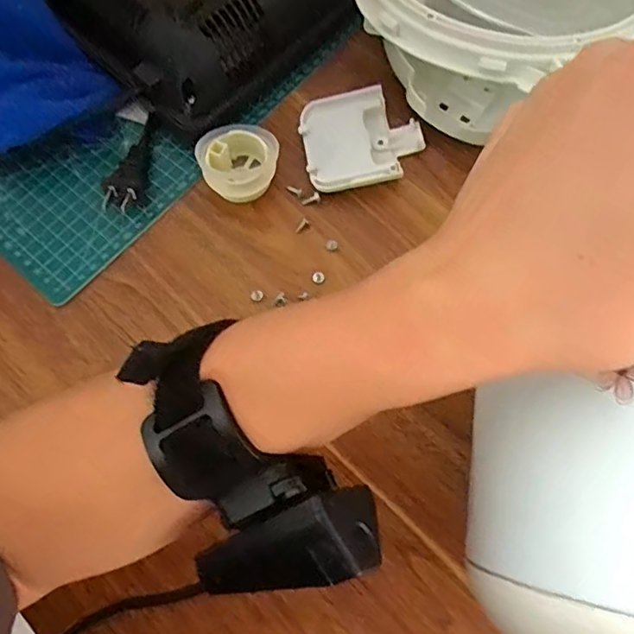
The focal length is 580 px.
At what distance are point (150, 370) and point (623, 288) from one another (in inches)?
5.80

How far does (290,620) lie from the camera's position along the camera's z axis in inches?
11.99

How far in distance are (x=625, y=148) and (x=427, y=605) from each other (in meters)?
0.25

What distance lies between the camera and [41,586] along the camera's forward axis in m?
0.26

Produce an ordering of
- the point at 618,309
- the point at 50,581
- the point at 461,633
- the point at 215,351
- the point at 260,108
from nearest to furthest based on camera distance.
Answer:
1. the point at 618,309
2. the point at 215,351
3. the point at 50,581
4. the point at 461,633
5. the point at 260,108

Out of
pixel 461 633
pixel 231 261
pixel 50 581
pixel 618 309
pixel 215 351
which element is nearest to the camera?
pixel 618 309

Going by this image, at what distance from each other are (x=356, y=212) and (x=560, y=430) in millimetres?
215

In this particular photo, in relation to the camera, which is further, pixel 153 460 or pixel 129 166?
pixel 129 166

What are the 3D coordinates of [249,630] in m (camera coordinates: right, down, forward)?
(-0.035, 0.162, 0.301)

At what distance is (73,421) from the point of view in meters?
0.21

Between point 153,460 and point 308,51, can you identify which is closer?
point 153,460

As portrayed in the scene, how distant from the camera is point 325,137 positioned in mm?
393

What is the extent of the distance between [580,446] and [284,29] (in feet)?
1.14

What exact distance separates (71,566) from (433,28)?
337 millimetres

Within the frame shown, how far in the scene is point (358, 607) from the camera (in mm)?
306

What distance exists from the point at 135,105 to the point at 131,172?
0.06 metres

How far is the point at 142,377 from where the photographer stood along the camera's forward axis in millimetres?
201

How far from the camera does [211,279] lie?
0.36m

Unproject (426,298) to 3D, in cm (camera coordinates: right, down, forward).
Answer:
(3.1, -0.5, 16.7)

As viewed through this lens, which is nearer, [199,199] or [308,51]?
[199,199]

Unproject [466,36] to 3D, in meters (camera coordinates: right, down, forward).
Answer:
(0.085, -0.159, 0.330)

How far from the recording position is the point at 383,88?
39.9 cm

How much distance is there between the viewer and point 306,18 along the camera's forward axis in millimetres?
421
